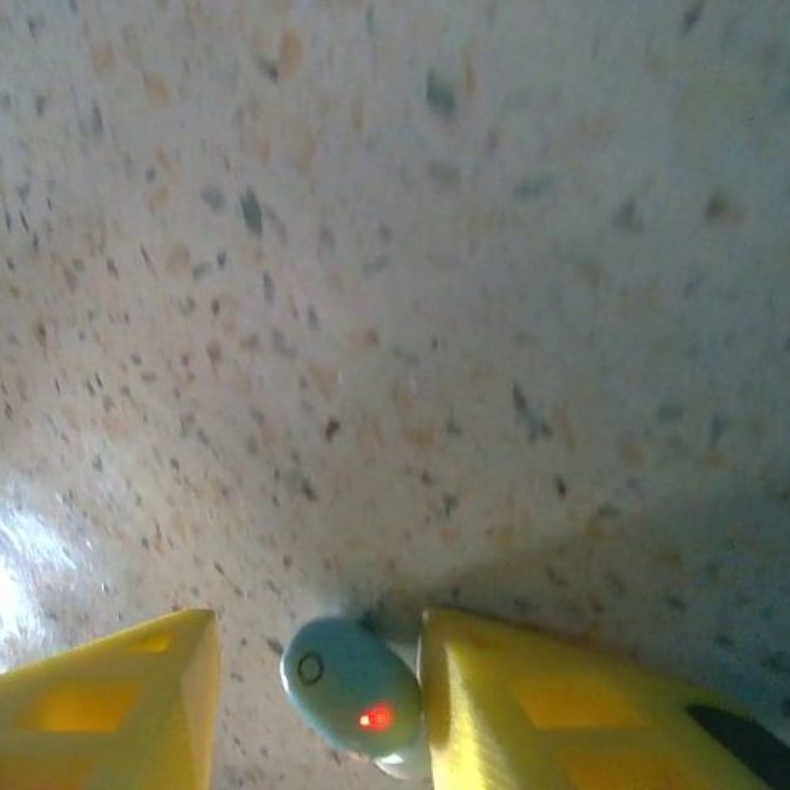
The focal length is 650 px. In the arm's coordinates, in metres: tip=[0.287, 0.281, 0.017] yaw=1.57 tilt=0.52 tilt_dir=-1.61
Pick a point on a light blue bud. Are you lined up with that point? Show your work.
Light blue bud: at (348, 688)
Going straight down, the gripper lands at: (318, 640)
Offset right in the picture ≈ 0.006 m
Offset up in the picture ≈ -0.003 m
Picture right, in the arm's axes = (cos(yaw), sin(yaw)) = (cos(1.57), sin(1.57)) = (0.001, 1.000)
Picture up, in the arm's axes = (-sin(yaw), cos(yaw)) = (-1.000, 0.001)
Move = offset right × picture right + offset up × picture up = 0.006 × (0.001, 1.000) + (-0.003) × (-1.000, 0.001) = (0.003, 0.006) m
Goal = tip + move = (0.287, 0.281) + (0.003, 0.006) = (0.290, 0.287) m
Distance to move = √(0.003² + 0.006²) = 0.007 m
Lined up (within 0.02 m)? 0.007 < 0.02, so yes
